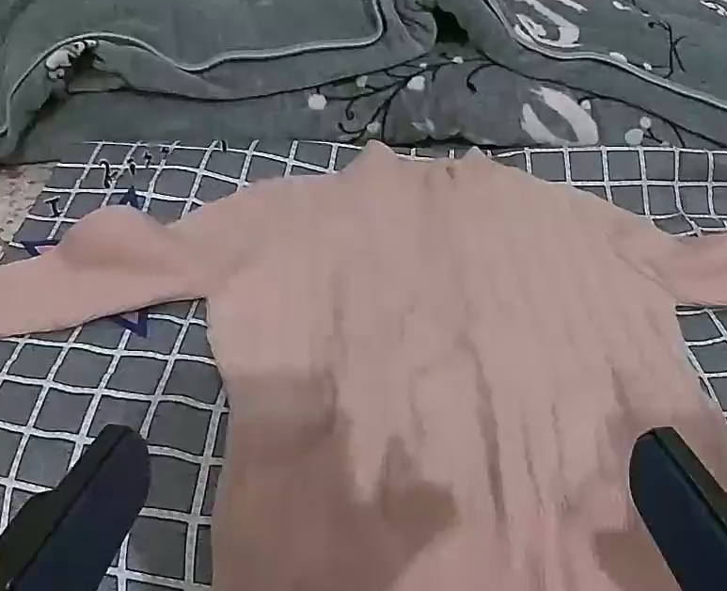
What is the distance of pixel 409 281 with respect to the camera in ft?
1.45

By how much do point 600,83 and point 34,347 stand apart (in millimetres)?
619

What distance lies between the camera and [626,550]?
0.27 m

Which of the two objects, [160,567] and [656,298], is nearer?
[160,567]

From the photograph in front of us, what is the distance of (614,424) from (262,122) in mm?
467

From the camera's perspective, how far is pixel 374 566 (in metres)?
0.28

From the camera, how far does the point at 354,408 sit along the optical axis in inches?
13.60

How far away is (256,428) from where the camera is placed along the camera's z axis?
334mm

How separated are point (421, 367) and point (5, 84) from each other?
586 mm

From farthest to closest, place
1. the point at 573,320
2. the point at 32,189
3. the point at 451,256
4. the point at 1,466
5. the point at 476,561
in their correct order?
the point at 32,189 > the point at 451,256 > the point at 573,320 > the point at 1,466 > the point at 476,561

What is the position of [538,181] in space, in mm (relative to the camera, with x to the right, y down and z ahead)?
(177, -115, 561)

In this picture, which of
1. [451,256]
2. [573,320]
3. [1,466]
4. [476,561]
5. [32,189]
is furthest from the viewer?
[32,189]

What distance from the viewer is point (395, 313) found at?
41.1 centimetres

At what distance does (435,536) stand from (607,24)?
2.111 ft

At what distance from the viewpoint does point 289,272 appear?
1.464 feet

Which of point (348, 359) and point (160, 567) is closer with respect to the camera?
point (160, 567)

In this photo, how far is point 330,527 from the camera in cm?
29.0

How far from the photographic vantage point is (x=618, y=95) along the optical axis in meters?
0.58

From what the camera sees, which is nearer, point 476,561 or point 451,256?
point 476,561

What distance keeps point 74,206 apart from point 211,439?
1.028 feet

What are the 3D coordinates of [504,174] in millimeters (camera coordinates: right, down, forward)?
(143, -122, 566)

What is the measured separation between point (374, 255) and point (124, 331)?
0.21m

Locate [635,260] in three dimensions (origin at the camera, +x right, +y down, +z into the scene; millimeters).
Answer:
(243, -30, 477)
